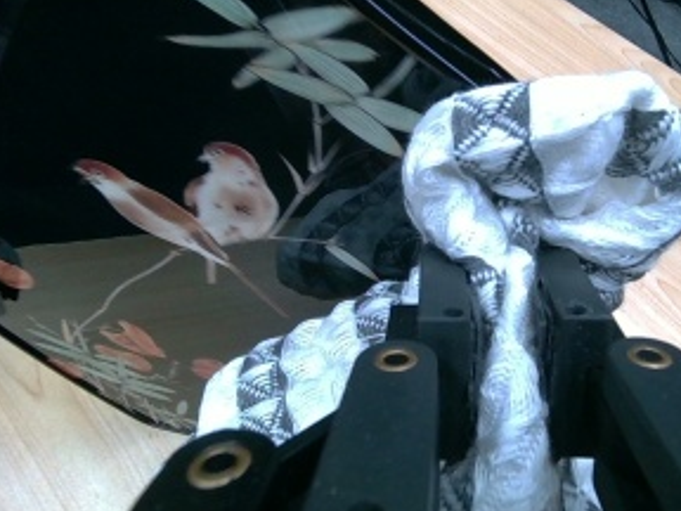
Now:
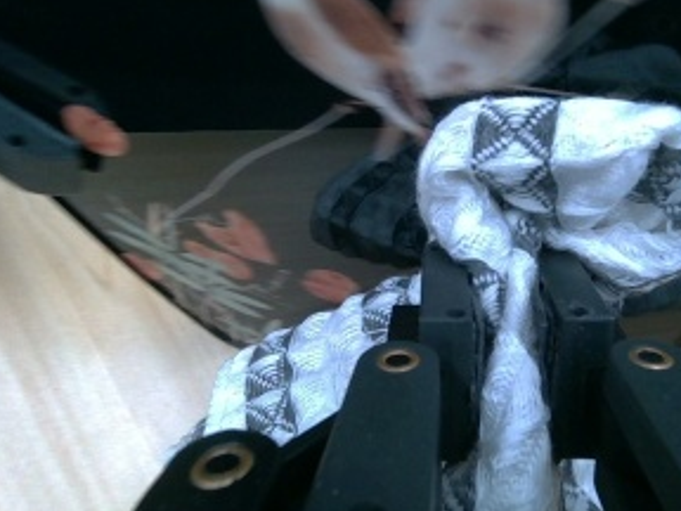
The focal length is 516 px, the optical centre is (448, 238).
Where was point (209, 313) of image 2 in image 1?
[128, 401]
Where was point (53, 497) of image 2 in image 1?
out of view
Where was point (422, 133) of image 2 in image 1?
[226, 267]
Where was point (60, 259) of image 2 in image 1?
out of view
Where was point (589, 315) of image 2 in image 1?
on the gripper
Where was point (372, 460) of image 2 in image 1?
on the gripper
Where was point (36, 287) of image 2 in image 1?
out of view
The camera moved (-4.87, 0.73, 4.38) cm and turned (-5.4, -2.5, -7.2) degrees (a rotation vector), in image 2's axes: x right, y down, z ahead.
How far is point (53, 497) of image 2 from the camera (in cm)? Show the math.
Match in image 1: out of view, so can't triangulate
Depth: about 18.6 cm
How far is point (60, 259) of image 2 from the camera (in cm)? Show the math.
Match in image 1: out of view, so can't triangulate
Depth: about 22.2 cm
